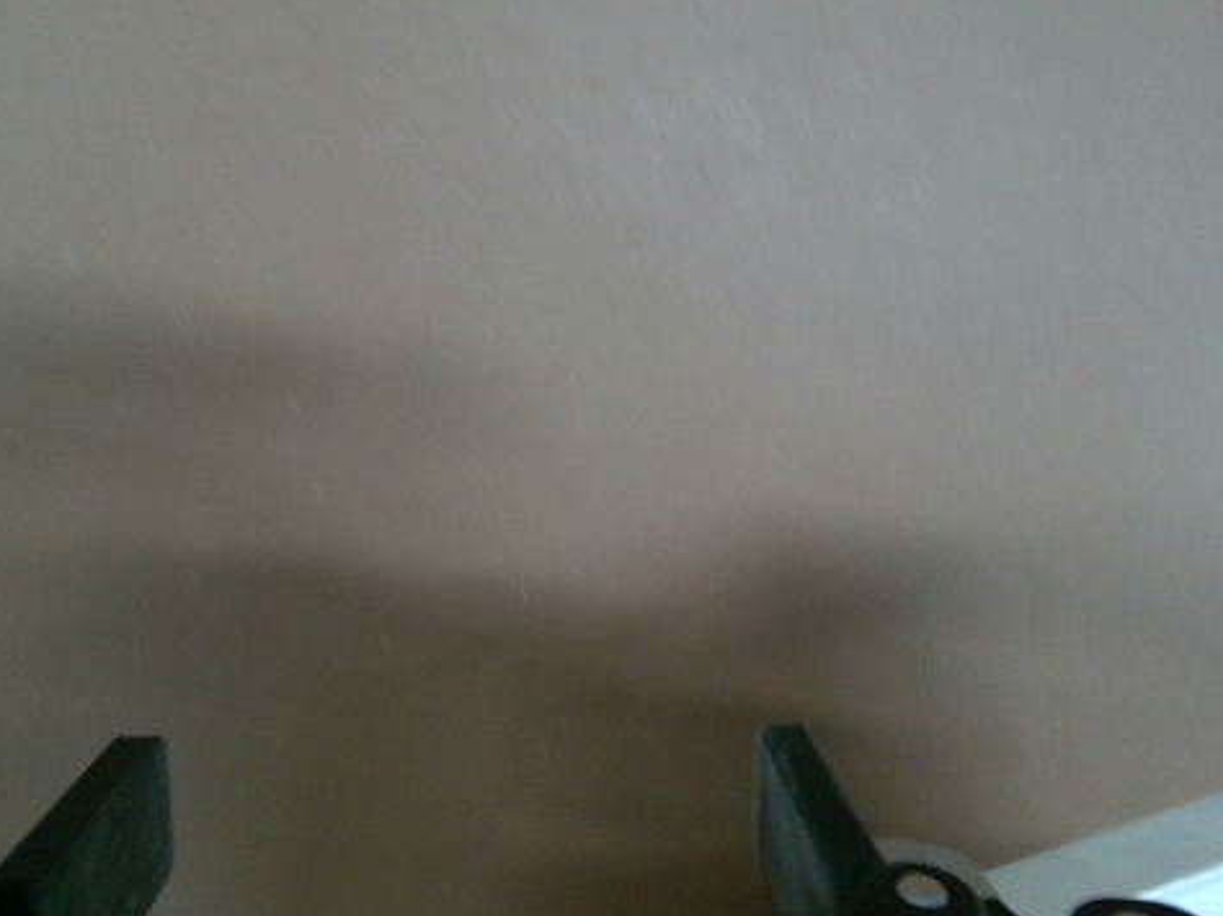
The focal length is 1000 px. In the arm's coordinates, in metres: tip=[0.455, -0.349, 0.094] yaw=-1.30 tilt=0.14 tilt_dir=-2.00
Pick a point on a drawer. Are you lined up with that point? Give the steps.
Drawer: pixel (1219, 855)
Spot straight below the gripper: (451, 546)
Gap right in the image ~ 0.214 m
Gap up in the image ~ -0.097 m
Image right, in the arm's axes = (cos(yaw), sin(yaw)) = (cos(-1.30), sin(-1.30)) = (0.267, -0.964)
Image up, in the arm's axes = (-sin(yaw), cos(yaw)) = (0.964, 0.267)
Move = gap right * image right + gap up * image up = 0.214 * (0.267, -0.964) + (-0.097) * (0.964, 0.267) = (-0.036, -0.232) m
Goal = tip + move = (0.455, -0.349) + (-0.036, -0.232) = (0.419, -0.581) m
Distance to move = sqrt((-0.036)**2 + (-0.232)**2) = 0.235 m
Lined up (within 0.02 m)? 0.235 >= 0.02, so no
